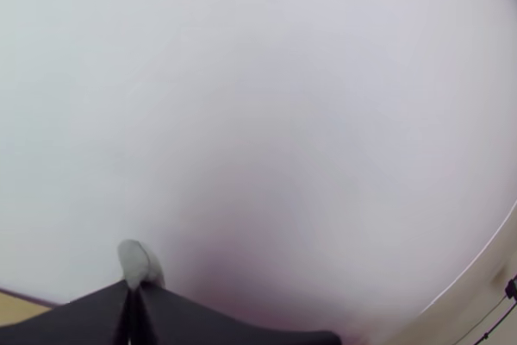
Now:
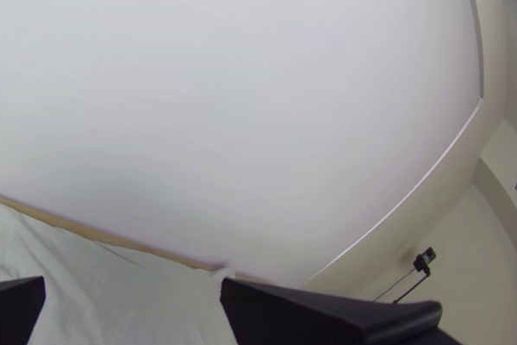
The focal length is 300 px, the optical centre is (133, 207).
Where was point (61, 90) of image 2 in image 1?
[115, 218]
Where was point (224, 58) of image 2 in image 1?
[314, 148]
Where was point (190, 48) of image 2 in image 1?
[270, 146]
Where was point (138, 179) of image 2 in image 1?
[222, 287]
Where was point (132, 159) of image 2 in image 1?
[213, 272]
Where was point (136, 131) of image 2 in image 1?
[214, 247]
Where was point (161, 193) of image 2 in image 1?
[249, 294]
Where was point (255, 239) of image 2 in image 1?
[353, 309]
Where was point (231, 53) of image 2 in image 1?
[323, 139]
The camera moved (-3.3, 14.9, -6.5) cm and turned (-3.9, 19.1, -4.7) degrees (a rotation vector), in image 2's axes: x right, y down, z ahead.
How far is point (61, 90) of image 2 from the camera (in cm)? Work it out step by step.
In image 1: (115, 218)
Lens distortion: too large to triangulate
Estimated depth ≈ 38.8 cm
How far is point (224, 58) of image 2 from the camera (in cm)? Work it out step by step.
In image 1: (314, 148)
Lens distortion: too large to triangulate
Estimated depth ≈ 38.7 cm
